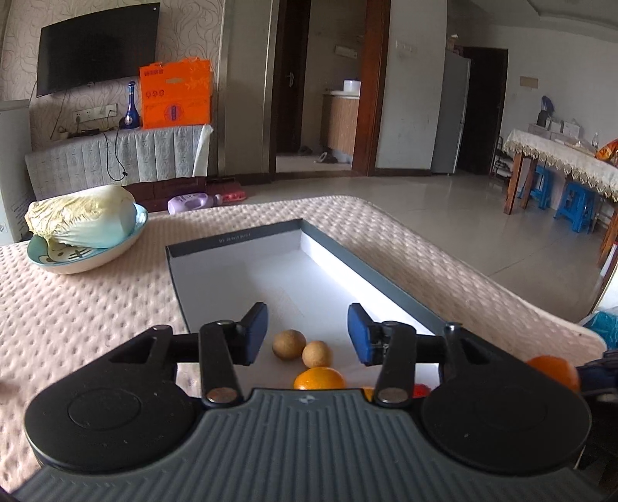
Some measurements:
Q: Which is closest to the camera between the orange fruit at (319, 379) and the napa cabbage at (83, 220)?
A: The orange fruit
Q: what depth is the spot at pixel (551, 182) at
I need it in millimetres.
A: 2518 millimetres
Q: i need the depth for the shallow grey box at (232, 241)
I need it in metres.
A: 0.319 metres
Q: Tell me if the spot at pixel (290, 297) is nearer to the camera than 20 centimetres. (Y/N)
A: N
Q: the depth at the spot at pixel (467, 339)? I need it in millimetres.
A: 83 millimetres
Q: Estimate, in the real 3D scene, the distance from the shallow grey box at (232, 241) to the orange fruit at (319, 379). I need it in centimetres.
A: 19.7 centimetres
